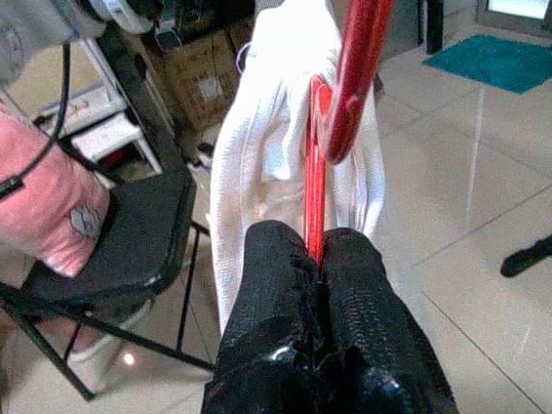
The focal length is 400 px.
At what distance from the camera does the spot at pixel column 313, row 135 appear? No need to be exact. Somewhere near 4 in.
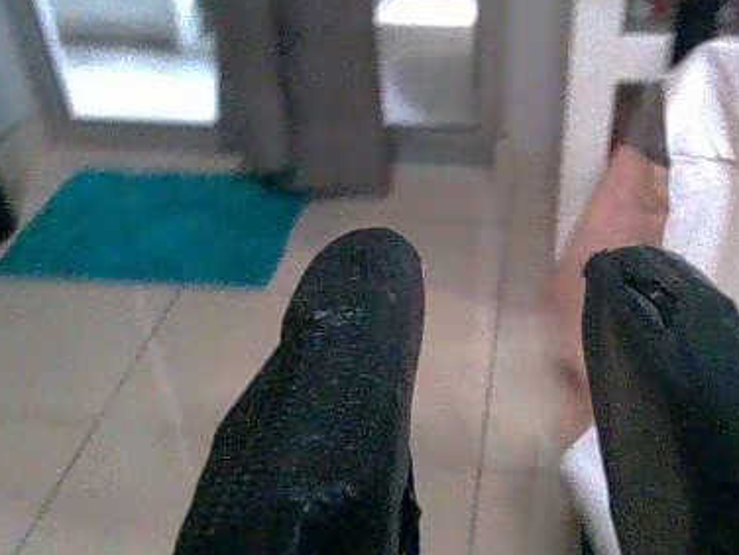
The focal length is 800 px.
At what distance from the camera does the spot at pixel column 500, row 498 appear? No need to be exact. Somewhere near 40 in.
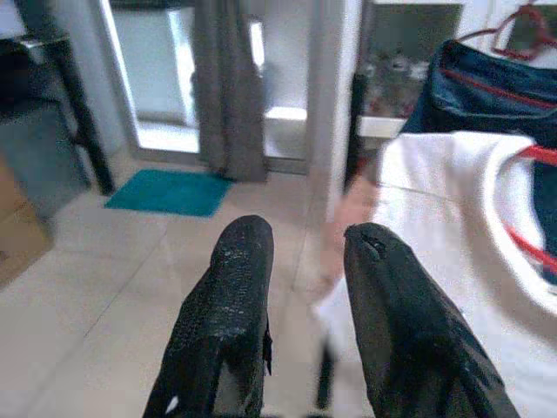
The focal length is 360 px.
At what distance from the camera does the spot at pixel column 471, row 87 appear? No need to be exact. Somewhere near 24 in.
